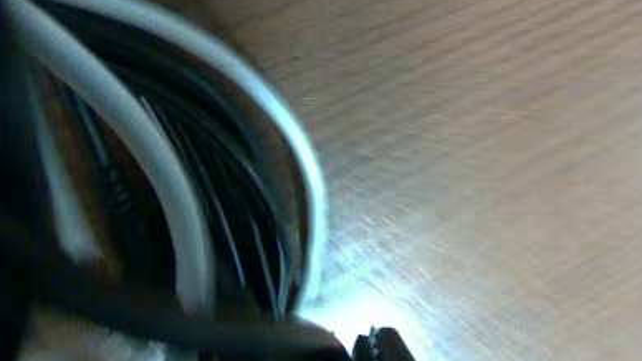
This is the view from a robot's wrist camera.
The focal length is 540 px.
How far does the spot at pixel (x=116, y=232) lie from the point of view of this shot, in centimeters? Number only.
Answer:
10.6
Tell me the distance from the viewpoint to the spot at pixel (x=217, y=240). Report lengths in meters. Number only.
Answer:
0.108
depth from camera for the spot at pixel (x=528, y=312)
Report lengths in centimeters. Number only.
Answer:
14.3
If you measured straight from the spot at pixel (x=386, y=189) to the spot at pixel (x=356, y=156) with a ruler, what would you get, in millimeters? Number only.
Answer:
11
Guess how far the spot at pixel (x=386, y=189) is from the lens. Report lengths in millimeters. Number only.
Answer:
123
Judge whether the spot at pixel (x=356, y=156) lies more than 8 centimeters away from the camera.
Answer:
Yes.
